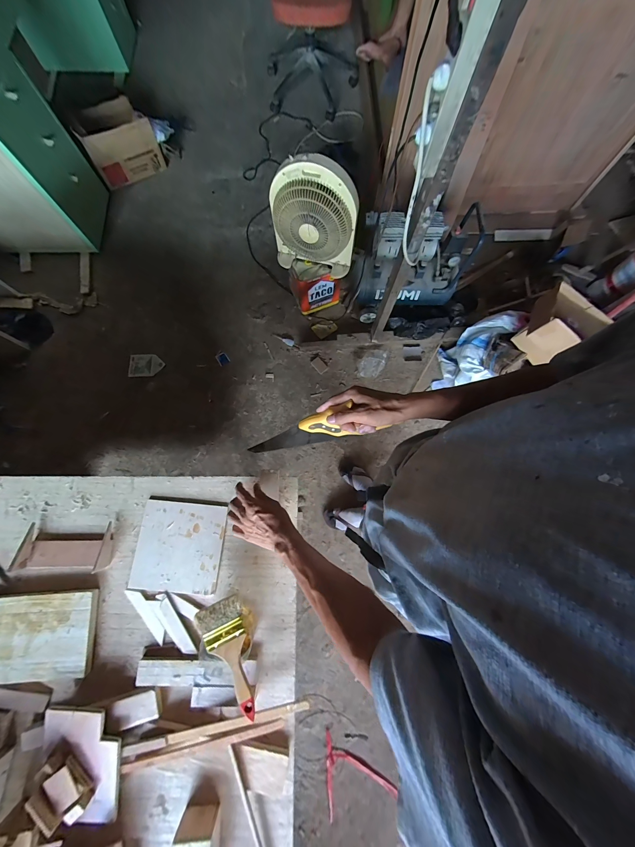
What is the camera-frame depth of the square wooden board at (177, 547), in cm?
57.9
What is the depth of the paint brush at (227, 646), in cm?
48.6
